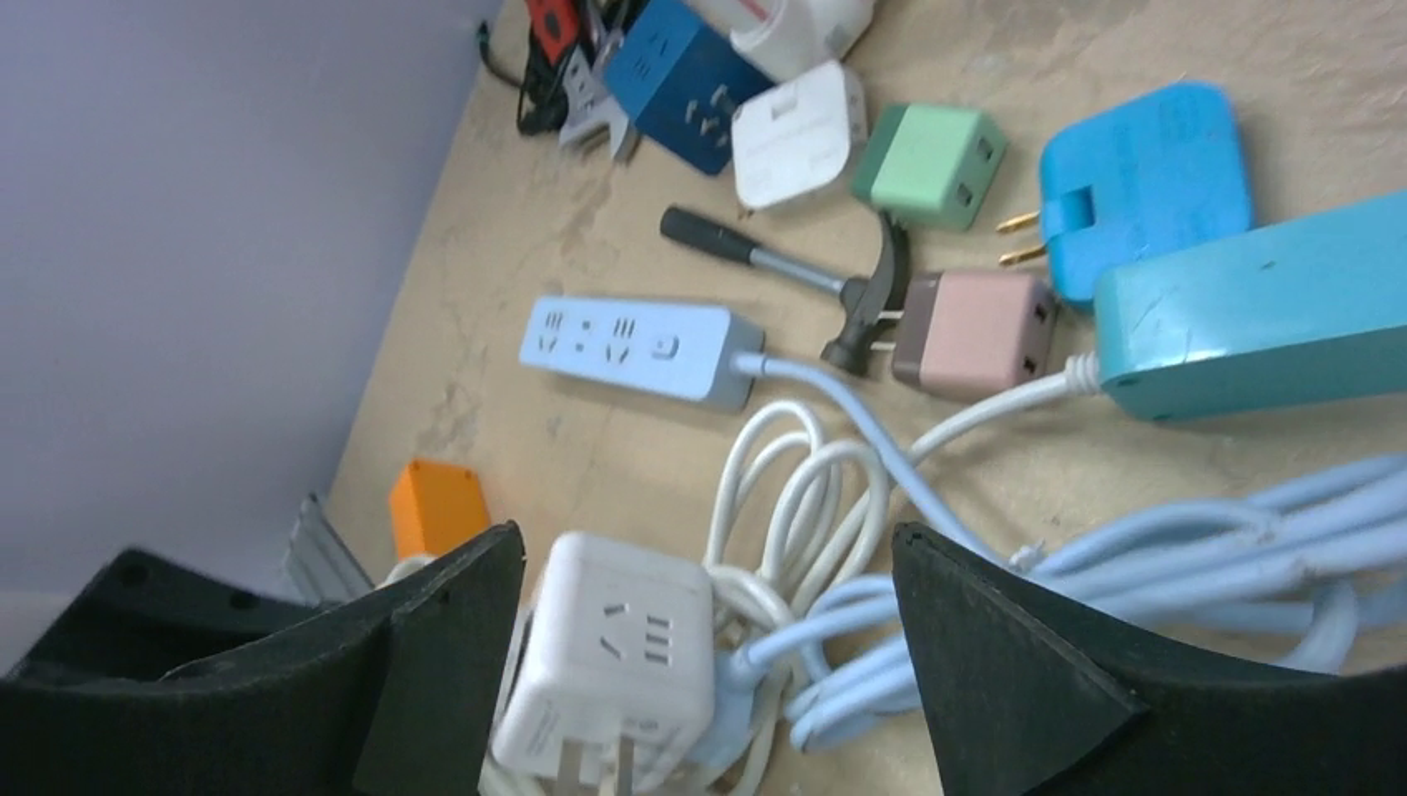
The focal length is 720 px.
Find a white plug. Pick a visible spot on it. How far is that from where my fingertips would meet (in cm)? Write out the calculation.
Where the fingertips would meet: pixel (707, 536), depth ≈ 14.8 cm
White plug: pixel (803, 123), depth ≈ 32.0 cm
Ahead = object depth − fingertip depth = 32.0 − 14.8 = 17.2 cm
Right of the fingertips ≈ 4.1 cm
Down from the fingertips ≈ -15.3 cm
Straight-line distance = √(ahead² + right² + down²) = √(17.2² + 4.1² + (-15.3)²) = 23.4 cm
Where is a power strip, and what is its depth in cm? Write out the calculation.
Pixel: (652, 347)
Opposite edges: (632, 389), (651, 302)
Apparent span = √((651 − 632)² + (389 − 302)²) = 89 px
True span ≈ 4.5 cm
Depth = focal length × true span ÷ apparent span = 720 × 4.5 ÷ 89 = 36.4 cm
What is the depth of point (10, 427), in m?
0.55
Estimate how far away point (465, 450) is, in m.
0.51
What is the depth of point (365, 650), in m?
0.08
